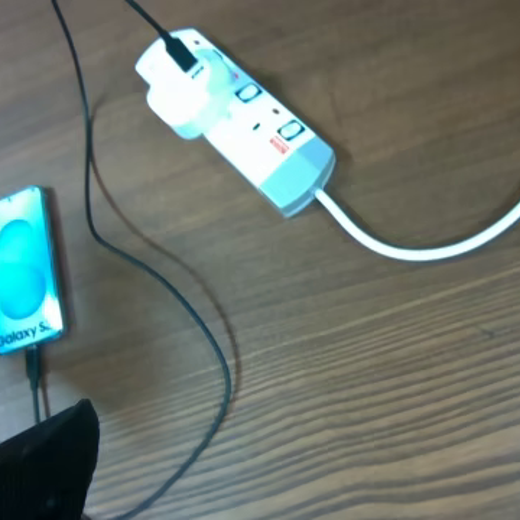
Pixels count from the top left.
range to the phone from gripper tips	408 millimetres.
